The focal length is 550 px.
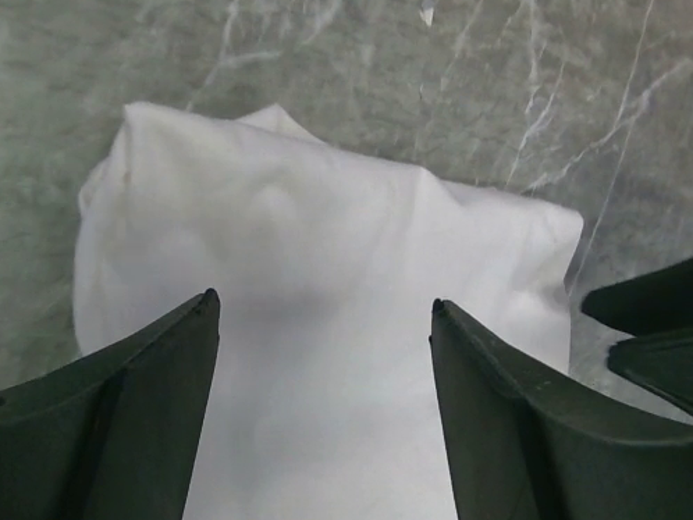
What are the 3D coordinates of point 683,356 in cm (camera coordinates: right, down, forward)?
(14.1, 4.0, 22.7)

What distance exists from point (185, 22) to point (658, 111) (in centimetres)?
38.7

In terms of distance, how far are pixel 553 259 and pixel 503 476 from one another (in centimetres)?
25.8

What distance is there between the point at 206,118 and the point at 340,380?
0.128m

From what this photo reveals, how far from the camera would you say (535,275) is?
31.7cm

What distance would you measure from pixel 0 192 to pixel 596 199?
1.210 feet

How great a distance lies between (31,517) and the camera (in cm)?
6.4

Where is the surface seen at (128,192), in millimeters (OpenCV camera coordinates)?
(-75, -23, 187)

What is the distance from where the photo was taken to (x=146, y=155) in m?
0.179

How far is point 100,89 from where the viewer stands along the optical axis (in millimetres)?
199

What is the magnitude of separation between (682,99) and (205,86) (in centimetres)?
42.1

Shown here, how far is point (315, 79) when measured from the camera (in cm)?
25.0

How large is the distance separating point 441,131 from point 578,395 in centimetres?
23.7

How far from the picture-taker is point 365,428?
25.7 centimetres

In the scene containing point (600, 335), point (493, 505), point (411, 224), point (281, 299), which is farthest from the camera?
point (600, 335)

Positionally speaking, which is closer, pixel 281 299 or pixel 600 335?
pixel 281 299

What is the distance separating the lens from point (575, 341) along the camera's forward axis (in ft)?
1.317

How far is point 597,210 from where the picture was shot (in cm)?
39.9

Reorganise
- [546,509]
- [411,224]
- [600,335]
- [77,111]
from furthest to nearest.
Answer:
[600,335] > [411,224] > [77,111] > [546,509]

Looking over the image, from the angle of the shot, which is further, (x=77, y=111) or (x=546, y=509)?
(x=77, y=111)

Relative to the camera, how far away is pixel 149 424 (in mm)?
99

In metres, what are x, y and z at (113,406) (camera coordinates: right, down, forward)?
(-0.036, 0.023, 0.084)

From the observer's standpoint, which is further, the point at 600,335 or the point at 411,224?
the point at 600,335
